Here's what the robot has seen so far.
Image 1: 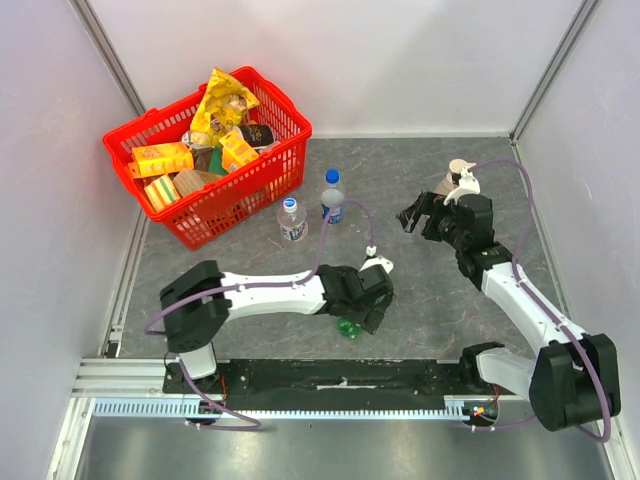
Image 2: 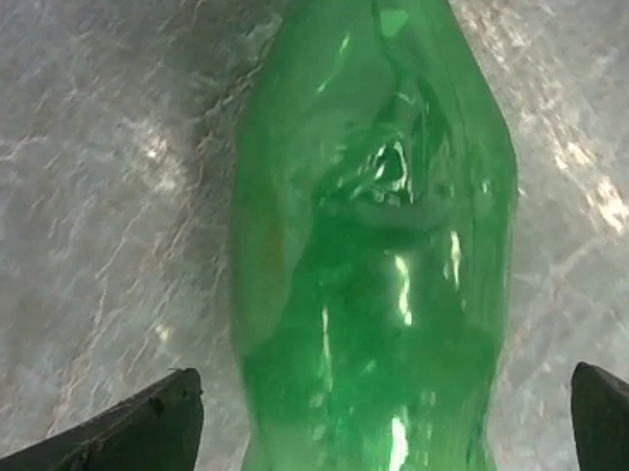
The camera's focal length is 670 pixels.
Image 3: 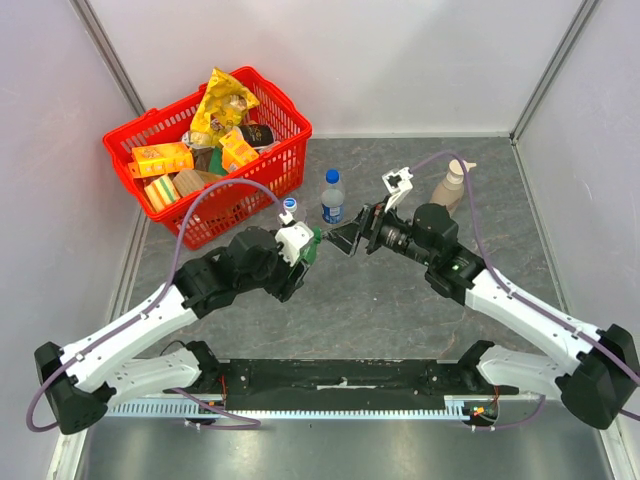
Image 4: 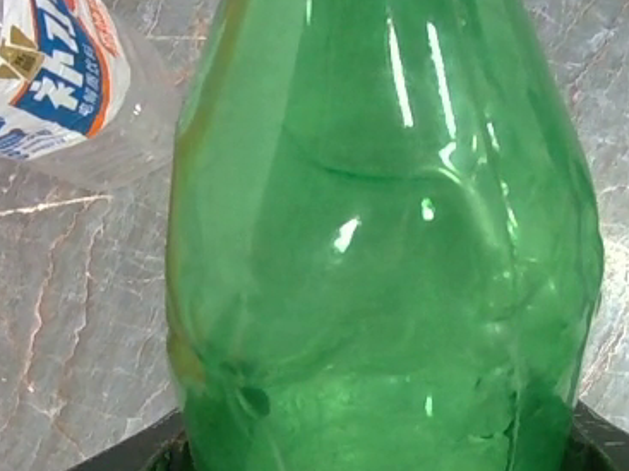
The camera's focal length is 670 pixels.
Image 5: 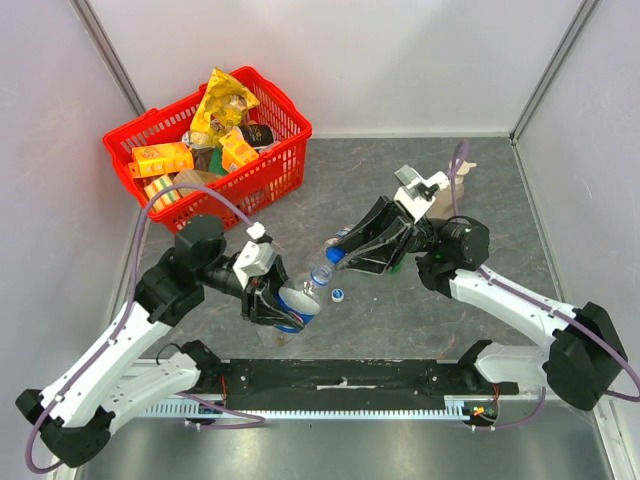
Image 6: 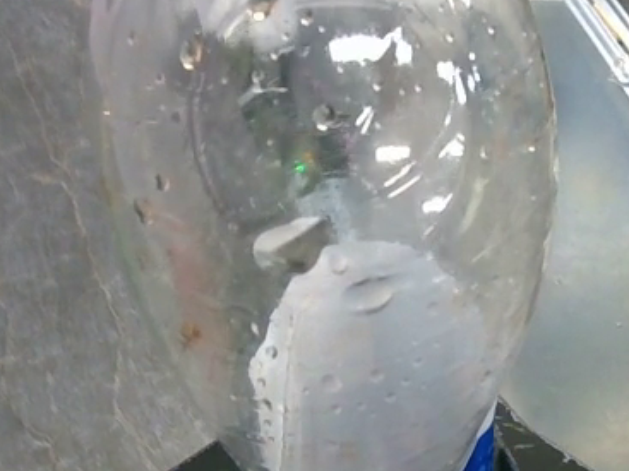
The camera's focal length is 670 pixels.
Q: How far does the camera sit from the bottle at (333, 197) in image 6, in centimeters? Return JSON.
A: {"estimate_cm": 6.3}
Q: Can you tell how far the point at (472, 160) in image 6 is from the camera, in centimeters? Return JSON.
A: {"estimate_cm": 6.8}
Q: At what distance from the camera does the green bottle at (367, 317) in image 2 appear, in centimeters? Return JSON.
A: {"estimate_cm": 11.9}
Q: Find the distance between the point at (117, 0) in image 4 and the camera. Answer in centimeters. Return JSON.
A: {"estimate_cm": 34.8}
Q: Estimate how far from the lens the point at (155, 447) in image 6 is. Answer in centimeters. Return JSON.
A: {"estimate_cm": 44.3}
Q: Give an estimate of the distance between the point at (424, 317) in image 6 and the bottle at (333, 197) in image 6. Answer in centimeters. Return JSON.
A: {"estimate_cm": 1.4}
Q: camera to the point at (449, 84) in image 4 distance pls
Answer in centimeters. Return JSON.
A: {"estimate_cm": 6.7}
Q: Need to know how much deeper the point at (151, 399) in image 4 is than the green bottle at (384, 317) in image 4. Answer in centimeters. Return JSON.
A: {"estimate_cm": 26.3}
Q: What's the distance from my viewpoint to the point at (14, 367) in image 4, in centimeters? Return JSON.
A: {"estimate_cm": 34.2}
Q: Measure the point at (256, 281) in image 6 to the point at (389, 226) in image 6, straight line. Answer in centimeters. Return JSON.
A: {"estimate_cm": 1.4}
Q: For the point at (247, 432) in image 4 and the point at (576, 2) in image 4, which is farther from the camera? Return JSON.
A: {"estimate": "point at (576, 2) in image 4"}
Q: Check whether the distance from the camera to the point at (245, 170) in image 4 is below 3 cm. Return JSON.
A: {"estimate": false}
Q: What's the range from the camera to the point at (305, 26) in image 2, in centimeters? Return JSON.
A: {"estimate_cm": 12.5}
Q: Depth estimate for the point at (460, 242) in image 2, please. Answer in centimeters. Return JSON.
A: {"estimate_cm": 12.1}
